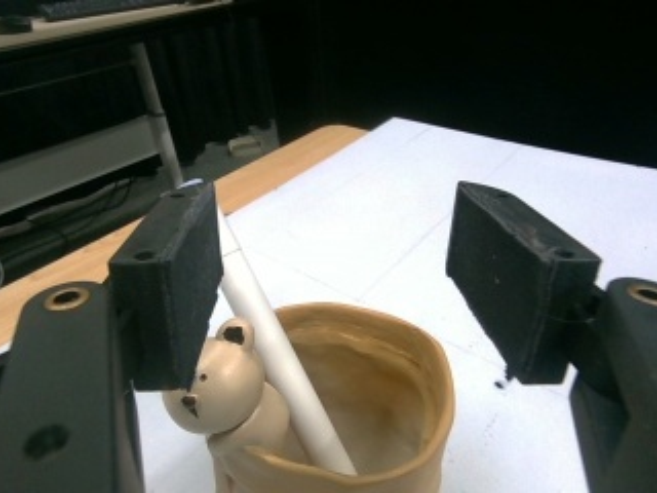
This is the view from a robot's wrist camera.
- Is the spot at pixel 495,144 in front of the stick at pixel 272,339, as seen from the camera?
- no
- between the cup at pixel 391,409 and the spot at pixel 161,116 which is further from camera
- It's the spot at pixel 161,116.
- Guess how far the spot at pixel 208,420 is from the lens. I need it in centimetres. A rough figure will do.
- It's roughly 11 centimeters from the lens.
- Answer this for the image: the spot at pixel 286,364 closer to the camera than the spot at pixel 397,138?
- yes
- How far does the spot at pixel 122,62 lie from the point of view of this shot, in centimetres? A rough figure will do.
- The spot at pixel 122,62 sits about 152 centimeters away.
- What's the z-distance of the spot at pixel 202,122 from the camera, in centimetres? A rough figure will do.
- About 209 centimeters from the camera.
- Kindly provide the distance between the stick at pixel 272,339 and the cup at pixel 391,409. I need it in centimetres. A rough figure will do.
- approx 6 centimeters
